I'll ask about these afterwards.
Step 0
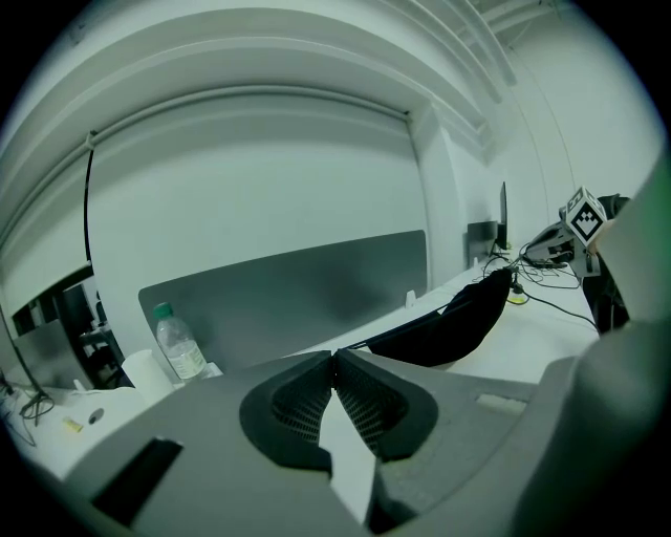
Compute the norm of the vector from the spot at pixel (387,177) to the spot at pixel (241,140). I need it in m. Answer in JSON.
{"answer_m": 0.683}
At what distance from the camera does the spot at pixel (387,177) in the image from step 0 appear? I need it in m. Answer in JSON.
{"answer_m": 0.727}
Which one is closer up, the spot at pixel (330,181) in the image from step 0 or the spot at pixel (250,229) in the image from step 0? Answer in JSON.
{"answer": "spot at pixel (250,229) in the image from step 0"}
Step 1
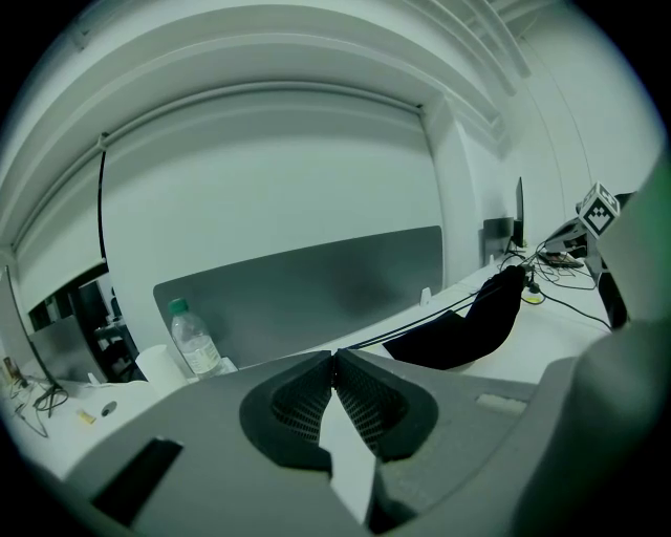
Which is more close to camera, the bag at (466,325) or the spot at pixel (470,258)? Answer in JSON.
{"answer": "bag at (466,325)"}
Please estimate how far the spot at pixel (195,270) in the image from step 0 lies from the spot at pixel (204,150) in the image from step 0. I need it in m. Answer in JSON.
{"answer_m": 0.444}
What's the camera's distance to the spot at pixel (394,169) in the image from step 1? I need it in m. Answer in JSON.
{"answer_m": 0.673}
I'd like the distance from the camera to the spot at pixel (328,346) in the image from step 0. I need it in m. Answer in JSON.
{"answer_m": 0.385}
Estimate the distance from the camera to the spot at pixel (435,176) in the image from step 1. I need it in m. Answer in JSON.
{"answer_m": 0.776}
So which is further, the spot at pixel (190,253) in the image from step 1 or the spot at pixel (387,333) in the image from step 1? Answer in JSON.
{"answer": "spot at pixel (190,253) in the image from step 1"}
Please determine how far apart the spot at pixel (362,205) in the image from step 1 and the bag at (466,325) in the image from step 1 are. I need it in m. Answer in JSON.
{"answer_m": 0.569}
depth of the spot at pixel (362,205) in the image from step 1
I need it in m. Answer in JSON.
{"answer_m": 0.642}
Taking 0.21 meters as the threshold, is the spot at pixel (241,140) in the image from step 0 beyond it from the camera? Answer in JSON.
{"answer": true}
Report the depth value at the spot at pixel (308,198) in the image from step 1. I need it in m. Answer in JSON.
{"answer_m": 0.565}
